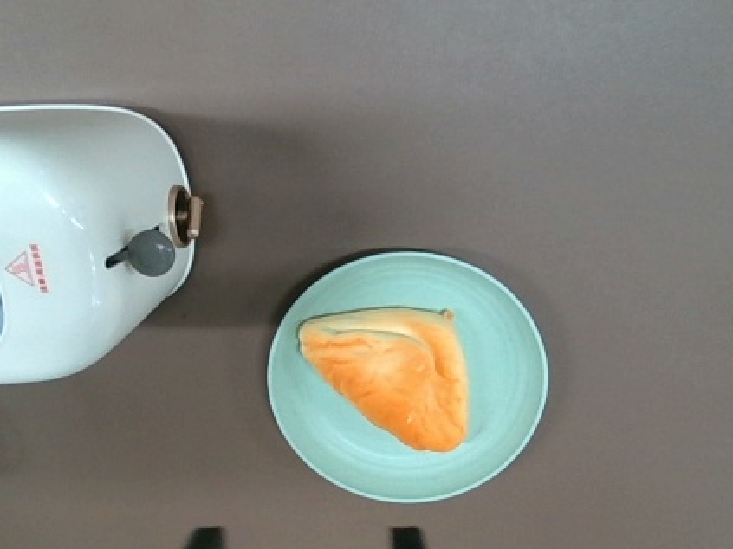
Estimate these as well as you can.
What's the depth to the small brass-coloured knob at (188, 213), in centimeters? around 42.4 centimeters
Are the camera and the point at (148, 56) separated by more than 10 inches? yes
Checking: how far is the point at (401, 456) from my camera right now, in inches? around 20.0 inches
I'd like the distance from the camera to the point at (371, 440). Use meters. around 0.504 meters
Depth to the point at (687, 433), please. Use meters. around 0.501 meters
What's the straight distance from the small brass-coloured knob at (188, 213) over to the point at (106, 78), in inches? around 4.3 inches
